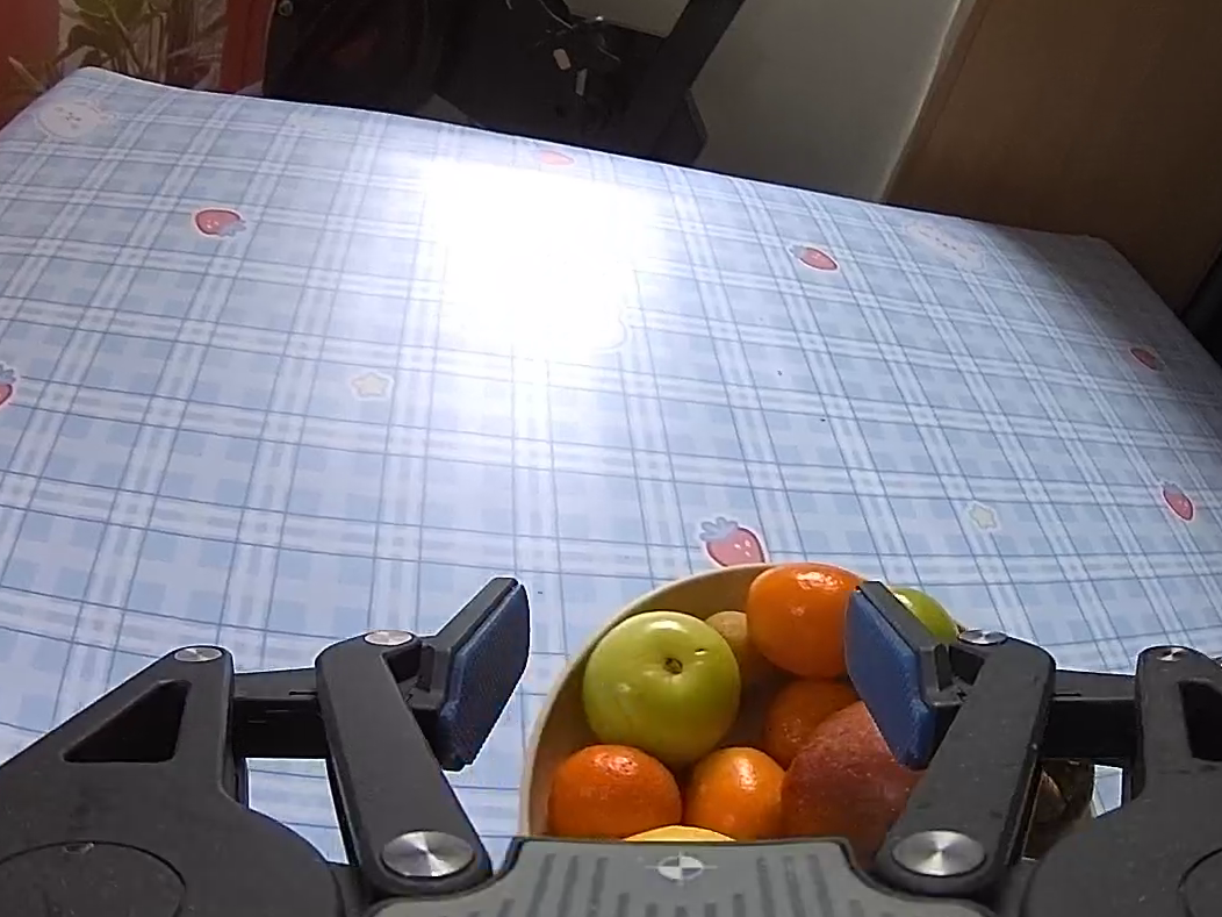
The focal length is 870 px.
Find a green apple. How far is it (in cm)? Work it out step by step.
Position in the image: (658, 678)
Opposite edges: (588, 658), (736, 710)
Size in pixels = sqrt((736 - 588)^2 + (710 - 658)^2) = 157 px
True size ≈ 4.6 cm
Depth = focal length * true size / size in pixels = 870 * 4.6 / 157 = 25.5 cm
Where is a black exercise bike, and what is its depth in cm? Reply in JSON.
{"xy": [374, 16], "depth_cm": 111.5}
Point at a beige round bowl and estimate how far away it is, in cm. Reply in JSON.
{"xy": [710, 593], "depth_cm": 28.9}
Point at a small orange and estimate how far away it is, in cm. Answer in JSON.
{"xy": [613, 787], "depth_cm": 21.7}
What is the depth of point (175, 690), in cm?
8.2
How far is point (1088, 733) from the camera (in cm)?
9.2
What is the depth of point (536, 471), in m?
0.344
